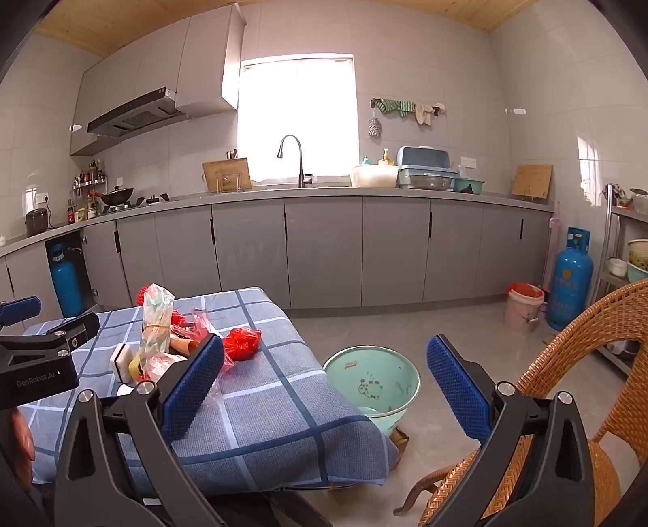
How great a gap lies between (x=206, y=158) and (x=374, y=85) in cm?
146.1

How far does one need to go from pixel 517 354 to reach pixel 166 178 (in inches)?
109.13

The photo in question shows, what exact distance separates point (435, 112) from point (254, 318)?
6.820 feet

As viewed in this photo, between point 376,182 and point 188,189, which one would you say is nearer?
point 376,182

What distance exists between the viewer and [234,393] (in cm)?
32.8

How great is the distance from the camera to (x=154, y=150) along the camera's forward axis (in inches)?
64.75

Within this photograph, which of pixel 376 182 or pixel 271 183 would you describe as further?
pixel 271 183

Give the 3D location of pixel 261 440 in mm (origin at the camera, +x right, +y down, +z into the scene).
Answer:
(-78, 214, 248)

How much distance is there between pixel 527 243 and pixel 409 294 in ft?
3.46

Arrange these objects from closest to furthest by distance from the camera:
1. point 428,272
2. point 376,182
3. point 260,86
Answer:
point 376,182
point 428,272
point 260,86

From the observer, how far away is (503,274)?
1480 mm

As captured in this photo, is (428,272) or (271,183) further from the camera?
(271,183)

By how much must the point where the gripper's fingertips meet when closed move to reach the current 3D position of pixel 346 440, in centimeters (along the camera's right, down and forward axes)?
(2.9, 19.8, 14.9)

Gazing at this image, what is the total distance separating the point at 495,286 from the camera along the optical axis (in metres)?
1.51

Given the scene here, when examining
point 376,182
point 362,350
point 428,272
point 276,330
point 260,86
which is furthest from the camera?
point 260,86

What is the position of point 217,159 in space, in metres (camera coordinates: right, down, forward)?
(-0.844, -0.844, 1.715)

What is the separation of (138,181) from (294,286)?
1765mm

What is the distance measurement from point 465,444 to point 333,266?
43.88 inches

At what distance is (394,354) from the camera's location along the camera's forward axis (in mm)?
570

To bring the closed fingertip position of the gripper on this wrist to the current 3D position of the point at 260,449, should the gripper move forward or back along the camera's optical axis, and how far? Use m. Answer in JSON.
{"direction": "forward", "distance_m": 0.108}

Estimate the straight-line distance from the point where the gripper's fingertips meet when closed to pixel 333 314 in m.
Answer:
1.42

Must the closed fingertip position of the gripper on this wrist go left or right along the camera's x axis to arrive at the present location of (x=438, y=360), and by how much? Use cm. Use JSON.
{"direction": "right", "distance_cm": 5.2}

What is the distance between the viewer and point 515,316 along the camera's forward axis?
1155mm

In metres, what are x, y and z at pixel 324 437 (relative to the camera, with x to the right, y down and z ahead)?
(0.000, 0.221, 0.269)

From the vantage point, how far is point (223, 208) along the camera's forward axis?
1.30 metres

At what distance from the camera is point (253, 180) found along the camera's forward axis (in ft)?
5.85

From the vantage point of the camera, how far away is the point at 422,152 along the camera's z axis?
5.113 ft
